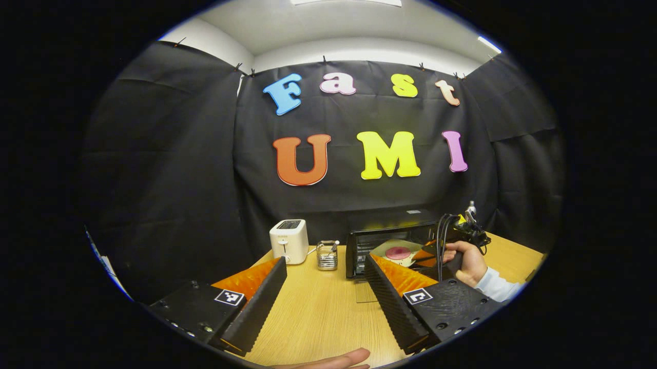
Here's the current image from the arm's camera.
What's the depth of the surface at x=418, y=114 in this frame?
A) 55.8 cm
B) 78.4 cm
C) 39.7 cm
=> B)
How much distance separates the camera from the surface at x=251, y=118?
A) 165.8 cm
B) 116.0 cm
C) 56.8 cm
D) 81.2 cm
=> D)
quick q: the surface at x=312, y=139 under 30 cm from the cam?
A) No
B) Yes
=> A)
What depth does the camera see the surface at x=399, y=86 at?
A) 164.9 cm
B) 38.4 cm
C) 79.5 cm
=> C)
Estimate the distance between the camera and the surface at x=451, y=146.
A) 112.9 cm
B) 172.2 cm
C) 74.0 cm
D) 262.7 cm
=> C)
